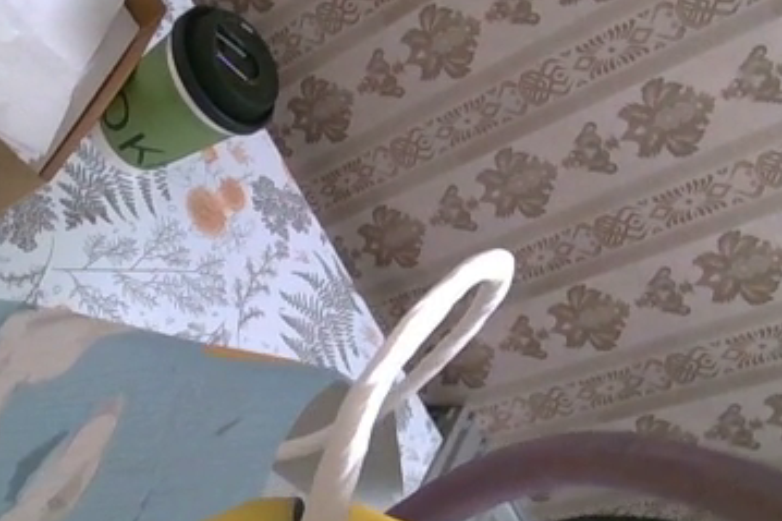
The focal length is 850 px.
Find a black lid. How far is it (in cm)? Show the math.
Location: (223, 62)
Edges: (188, 10), (264, 125)
Span in the image = sqrt((264 - 188)^2 + (125 - 10)^2) = 138 px
True span: about 8.7 cm
Depth = focal length * true span / span in the image = 850 * 8.7 / 138 = 53.6 cm
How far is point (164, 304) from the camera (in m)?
0.591
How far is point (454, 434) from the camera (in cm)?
82.9
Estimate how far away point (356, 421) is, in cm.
7.8
